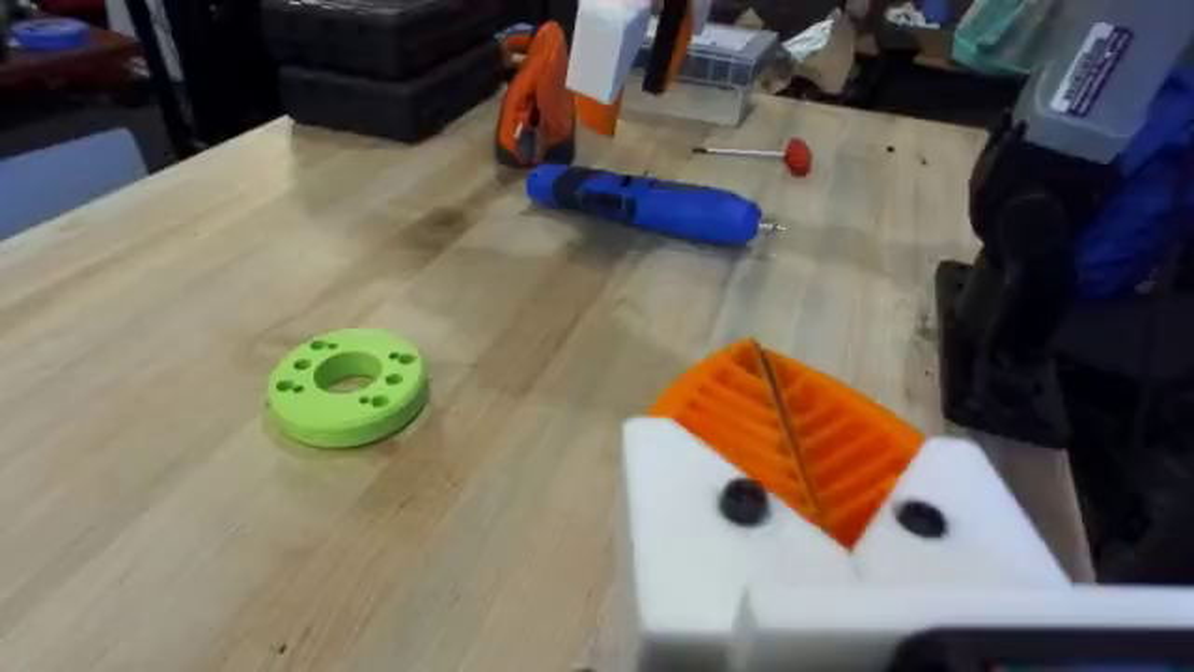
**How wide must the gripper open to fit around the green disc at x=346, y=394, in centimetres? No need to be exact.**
9cm

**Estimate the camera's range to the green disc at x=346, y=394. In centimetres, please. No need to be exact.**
38cm

